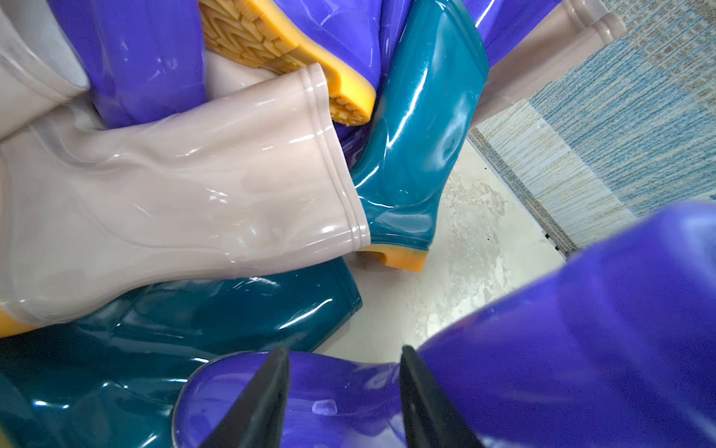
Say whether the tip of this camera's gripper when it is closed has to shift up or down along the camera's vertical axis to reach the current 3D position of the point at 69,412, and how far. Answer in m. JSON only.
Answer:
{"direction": "down", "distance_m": 0.067}

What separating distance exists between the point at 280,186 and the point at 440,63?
0.215 m

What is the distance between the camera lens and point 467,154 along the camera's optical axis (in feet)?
1.776

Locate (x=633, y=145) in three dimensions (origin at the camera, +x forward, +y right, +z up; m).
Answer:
(0.435, 0.501, 0.118)

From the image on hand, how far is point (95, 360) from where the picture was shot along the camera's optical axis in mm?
183

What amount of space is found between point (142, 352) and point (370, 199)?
235 millimetres

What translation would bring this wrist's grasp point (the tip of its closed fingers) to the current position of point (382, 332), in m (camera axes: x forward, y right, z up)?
(0.212, 0.044, -0.082)

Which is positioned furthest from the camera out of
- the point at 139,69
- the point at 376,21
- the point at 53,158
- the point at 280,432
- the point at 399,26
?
the point at 399,26

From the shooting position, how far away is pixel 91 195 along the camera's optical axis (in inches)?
6.95

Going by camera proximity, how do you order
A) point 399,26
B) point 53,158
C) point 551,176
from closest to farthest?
point 53,158 → point 399,26 → point 551,176

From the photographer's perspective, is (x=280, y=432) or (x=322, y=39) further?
(x=322, y=39)

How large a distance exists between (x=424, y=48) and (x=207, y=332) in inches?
13.06

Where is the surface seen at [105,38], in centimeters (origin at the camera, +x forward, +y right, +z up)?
(14.3, -13.7, 9.6)

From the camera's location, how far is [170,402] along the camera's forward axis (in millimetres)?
186

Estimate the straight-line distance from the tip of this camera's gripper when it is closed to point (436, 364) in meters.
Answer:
0.035

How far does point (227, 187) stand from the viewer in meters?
0.207

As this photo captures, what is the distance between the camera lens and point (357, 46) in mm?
223

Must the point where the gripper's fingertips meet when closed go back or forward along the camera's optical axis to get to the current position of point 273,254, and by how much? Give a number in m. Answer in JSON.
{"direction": "forward", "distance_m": 0.111}

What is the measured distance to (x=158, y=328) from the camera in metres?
0.204

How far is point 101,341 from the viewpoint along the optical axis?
18.7cm

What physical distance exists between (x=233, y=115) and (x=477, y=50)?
0.287 meters

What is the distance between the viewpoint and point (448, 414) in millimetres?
68

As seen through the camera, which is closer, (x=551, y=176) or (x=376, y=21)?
(x=376, y=21)

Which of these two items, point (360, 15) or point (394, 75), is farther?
point (394, 75)

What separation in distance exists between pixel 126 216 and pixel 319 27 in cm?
19.3

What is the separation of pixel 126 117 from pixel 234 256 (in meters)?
0.140

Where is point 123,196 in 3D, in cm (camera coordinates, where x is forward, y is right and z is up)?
(18.3, -16.3, 1.4)
